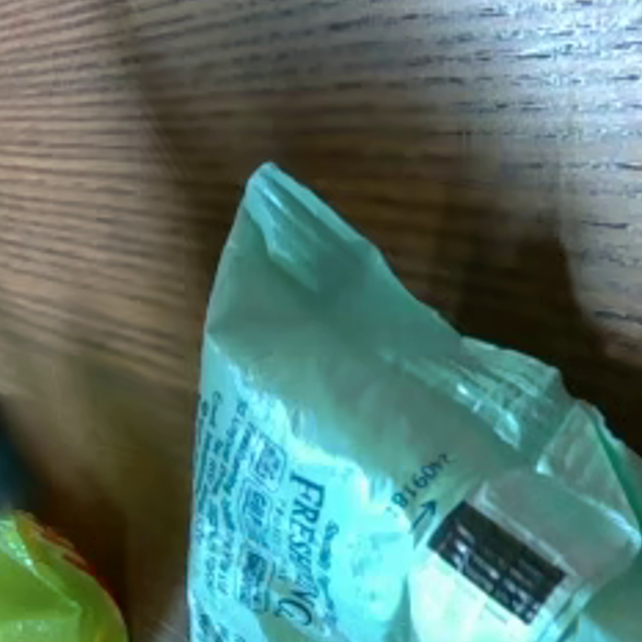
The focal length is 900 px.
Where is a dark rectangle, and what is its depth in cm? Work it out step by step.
Location: (475, 546)
Opposite edges: (444, 524), (544, 597)
Size in the image = √((544 − 444)² + (597 − 524)²) = 124 px
Real size ≈ 1.0 cm
Depth = focal length × real size / size in the image = 900 × 1.0 / 124 = 7.3 cm
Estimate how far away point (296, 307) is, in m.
0.091
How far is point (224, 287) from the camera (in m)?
0.093
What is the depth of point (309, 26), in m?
0.115
